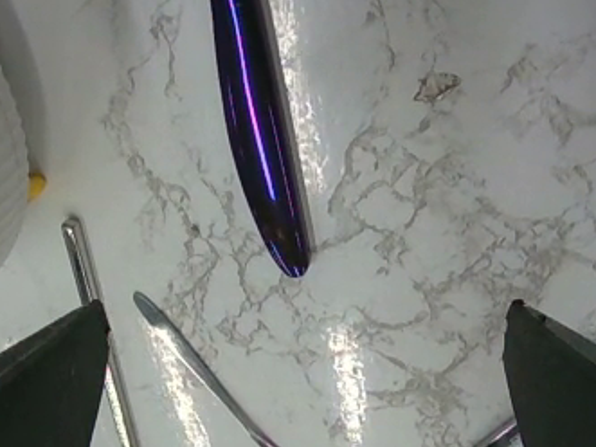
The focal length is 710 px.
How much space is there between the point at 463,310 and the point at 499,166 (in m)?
0.053

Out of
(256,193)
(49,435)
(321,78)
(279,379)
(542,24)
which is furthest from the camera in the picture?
(279,379)

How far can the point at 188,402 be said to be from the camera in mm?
289

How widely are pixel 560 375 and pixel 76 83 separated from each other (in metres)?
0.170

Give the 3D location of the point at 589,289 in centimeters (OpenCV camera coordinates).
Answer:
(8.7, 2.0, 20.8)

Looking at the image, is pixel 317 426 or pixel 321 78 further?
pixel 317 426

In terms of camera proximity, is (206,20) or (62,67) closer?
(206,20)

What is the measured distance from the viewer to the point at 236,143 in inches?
8.32

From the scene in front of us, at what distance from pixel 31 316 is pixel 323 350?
0.123 metres

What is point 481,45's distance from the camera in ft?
0.591

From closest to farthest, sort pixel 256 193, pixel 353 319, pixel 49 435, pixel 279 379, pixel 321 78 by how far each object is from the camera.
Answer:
pixel 49 435, pixel 321 78, pixel 256 193, pixel 353 319, pixel 279 379

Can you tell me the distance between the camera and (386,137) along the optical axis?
202 millimetres

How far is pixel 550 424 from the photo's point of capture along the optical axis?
12.1 cm

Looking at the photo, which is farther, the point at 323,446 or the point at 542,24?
the point at 323,446

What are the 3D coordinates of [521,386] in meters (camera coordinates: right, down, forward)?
(0.044, 0.032, 0.137)

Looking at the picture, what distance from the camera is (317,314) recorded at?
244 millimetres

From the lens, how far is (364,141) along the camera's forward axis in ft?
0.670

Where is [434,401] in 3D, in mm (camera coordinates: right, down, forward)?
(49, 63, 250)

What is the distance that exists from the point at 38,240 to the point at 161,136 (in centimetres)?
7.5

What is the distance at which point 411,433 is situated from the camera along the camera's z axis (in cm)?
26.2

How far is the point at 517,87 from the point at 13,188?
15.0 cm

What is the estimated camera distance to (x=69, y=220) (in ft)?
0.830
